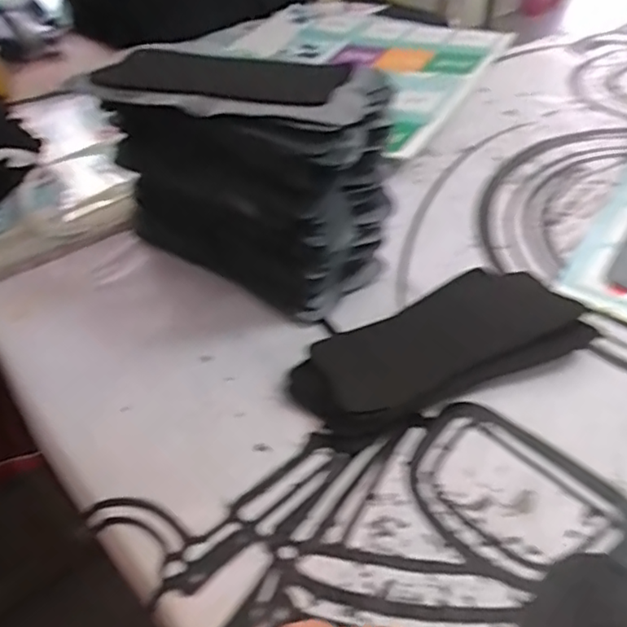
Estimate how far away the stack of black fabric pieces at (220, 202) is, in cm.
47.9
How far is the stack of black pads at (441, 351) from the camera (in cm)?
41.1
